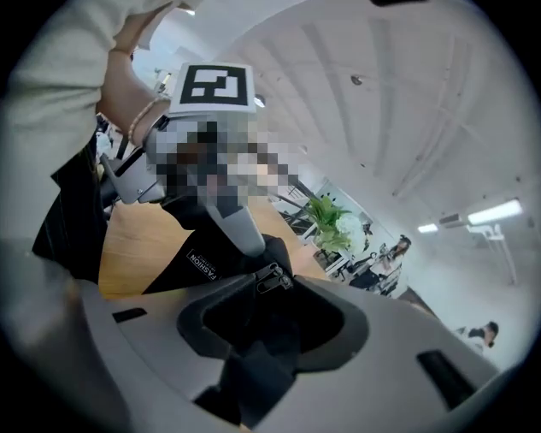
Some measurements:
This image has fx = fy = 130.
**Question:** From the camera, how far is the white printed label at (202, 264)?
**Answer:** approximately 128 millimetres

**Question:** From the camera, how far is point (184, 159)?
**Answer:** approximately 100 millimetres

**Question:** From the camera, how far is point (184, 149)?
**Answer:** approximately 96 millimetres

**Question:** From the camera, how far is point (390, 191)?
**Answer:** approximately 4095 millimetres

